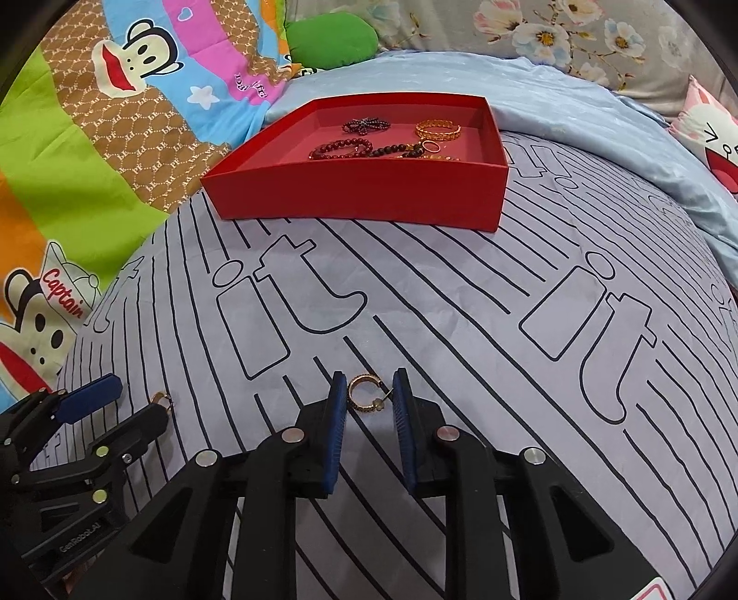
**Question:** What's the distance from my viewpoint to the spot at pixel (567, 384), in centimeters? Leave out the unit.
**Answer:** 11.2

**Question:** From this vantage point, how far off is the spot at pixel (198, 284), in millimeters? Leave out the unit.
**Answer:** 188

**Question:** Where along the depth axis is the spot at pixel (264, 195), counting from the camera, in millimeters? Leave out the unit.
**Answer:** 198

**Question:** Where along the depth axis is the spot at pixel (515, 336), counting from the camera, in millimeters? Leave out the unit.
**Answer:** 131

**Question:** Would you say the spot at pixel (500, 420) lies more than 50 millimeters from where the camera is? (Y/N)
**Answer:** Y

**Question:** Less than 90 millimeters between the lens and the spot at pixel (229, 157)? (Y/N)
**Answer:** N

